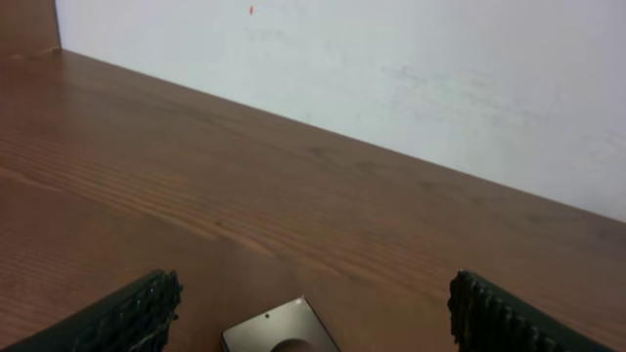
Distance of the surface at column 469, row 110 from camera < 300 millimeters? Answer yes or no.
no
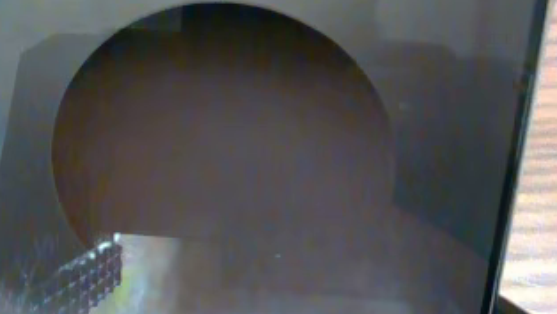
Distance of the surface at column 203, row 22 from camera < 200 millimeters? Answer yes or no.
yes
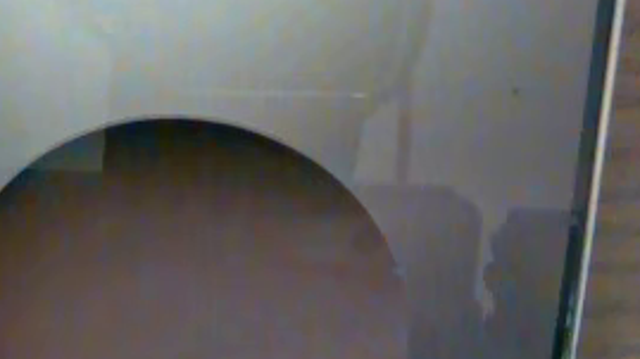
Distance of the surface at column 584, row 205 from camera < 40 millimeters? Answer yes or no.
no
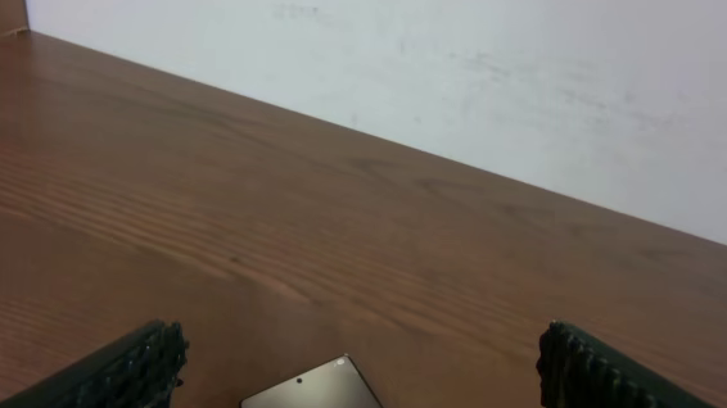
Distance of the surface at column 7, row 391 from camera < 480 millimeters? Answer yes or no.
yes
